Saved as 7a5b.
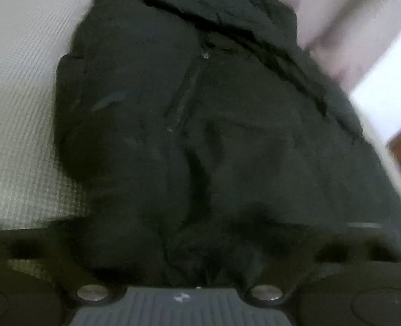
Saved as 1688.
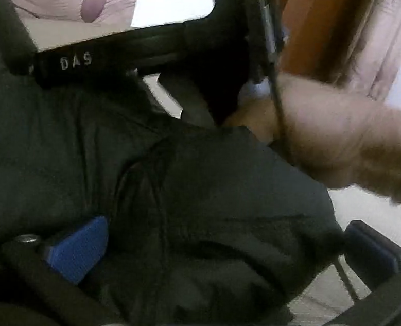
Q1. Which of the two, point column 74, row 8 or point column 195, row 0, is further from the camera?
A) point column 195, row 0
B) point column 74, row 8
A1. A) point column 195, row 0

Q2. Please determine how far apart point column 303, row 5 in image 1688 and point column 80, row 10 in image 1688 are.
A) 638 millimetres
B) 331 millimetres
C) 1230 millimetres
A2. A) 638 millimetres

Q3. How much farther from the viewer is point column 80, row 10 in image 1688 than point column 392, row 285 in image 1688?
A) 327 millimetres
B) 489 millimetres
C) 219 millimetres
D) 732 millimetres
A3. B) 489 millimetres

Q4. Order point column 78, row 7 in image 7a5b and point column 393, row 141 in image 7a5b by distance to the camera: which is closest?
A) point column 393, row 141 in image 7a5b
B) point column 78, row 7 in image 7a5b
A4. B) point column 78, row 7 in image 7a5b

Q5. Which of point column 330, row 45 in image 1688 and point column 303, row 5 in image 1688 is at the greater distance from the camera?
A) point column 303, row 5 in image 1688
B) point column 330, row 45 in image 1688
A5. B) point column 330, row 45 in image 1688

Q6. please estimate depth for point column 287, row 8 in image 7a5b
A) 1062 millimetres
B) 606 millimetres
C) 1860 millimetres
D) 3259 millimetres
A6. B) 606 millimetres

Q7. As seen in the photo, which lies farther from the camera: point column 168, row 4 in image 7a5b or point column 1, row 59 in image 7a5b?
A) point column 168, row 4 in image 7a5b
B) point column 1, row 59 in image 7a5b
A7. A) point column 168, row 4 in image 7a5b

